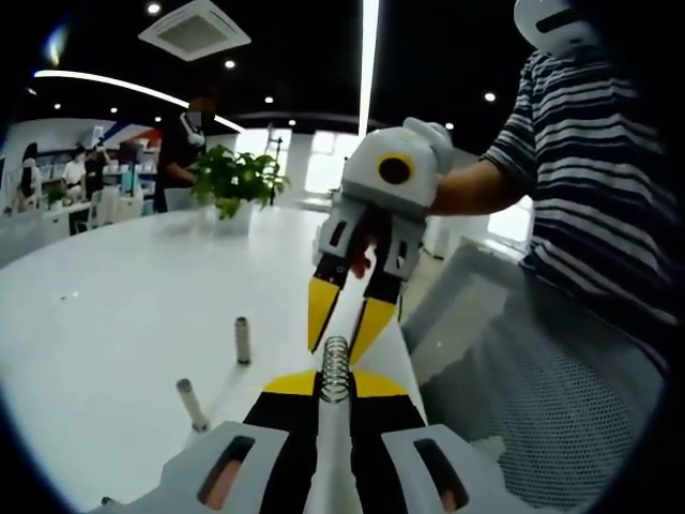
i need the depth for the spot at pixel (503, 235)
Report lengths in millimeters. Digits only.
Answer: 3175
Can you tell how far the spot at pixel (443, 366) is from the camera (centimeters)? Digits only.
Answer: 26.5
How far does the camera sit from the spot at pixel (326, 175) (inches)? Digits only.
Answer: 167.7
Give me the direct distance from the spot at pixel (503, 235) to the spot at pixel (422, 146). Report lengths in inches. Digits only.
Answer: 163.6
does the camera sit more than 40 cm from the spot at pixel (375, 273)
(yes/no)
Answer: No.
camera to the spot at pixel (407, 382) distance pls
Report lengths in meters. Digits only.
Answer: 0.228
